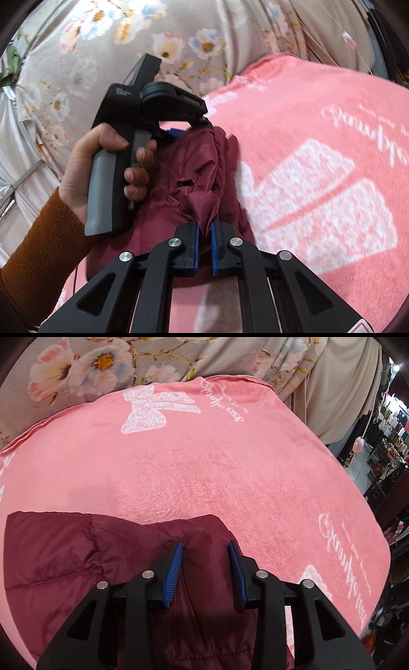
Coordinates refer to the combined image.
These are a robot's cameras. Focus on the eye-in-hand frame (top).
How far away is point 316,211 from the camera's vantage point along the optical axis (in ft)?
0.411

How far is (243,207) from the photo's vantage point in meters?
0.187

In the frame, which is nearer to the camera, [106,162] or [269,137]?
[106,162]

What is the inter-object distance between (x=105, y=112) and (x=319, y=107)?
1.119 feet

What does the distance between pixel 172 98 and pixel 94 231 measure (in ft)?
0.456

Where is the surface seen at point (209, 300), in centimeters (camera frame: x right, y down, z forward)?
(0.3, 12.5, 11.7)

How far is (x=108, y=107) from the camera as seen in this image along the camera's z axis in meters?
0.114

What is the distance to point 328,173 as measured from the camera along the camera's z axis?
143 millimetres

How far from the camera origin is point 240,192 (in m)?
0.208

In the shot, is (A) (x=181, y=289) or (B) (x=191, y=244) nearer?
(B) (x=191, y=244)

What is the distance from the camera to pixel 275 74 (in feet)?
1.784

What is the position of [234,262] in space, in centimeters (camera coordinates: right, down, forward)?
(1.4, 4.5, 6.9)

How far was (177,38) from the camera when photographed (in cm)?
52.5

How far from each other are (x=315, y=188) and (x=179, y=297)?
19.1 centimetres

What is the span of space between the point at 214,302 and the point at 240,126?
1.093ft

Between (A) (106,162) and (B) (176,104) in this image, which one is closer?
(A) (106,162)

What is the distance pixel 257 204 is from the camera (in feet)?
0.583
